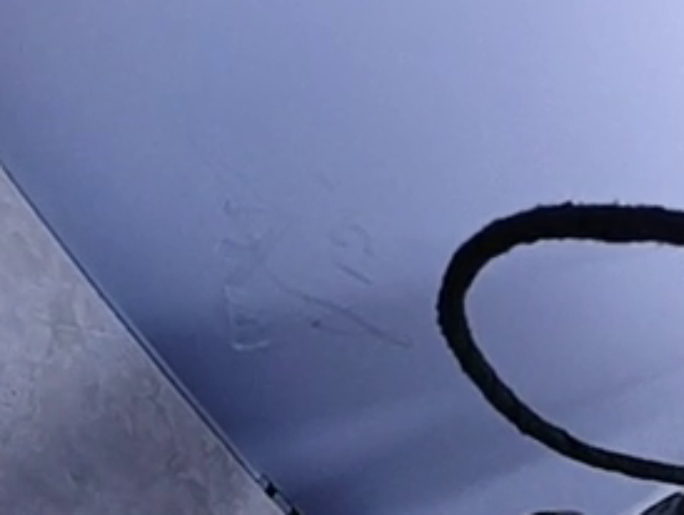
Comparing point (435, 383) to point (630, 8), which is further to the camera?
point (435, 383)

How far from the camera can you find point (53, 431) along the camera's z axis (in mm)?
537

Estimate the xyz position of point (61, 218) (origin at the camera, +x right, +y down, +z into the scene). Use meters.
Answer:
(-0.256, -0.036, 0.779)

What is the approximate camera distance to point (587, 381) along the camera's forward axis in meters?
0.702

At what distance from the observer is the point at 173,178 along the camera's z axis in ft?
2.458

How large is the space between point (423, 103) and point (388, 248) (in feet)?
0.398

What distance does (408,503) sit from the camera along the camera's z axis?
0.763 m

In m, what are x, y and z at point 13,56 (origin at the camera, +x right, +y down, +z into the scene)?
(-0.301, -0.185, 0.759)

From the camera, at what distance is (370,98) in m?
0.702

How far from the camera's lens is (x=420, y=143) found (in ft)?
2.298

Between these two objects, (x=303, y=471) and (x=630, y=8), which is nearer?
(x=630, y=8)

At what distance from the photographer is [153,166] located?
75.1 centimetres

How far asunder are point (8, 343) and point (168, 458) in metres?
0.143

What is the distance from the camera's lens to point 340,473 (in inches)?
30.34

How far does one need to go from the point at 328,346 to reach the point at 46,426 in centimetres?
28.0

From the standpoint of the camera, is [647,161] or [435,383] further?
[435,383]

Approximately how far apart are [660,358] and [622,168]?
158 millimetres

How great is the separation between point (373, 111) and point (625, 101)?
0.201 metres

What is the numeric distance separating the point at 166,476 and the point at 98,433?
0.194ft

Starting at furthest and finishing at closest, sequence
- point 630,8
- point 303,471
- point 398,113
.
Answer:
point 303,471 → point 398,113 → point 630,8

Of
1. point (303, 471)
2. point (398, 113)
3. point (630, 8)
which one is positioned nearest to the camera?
point (630, 8)

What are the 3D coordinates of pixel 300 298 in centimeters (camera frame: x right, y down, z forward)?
(-3.5, 3.5, 74.7)

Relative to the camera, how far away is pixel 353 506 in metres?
0.775
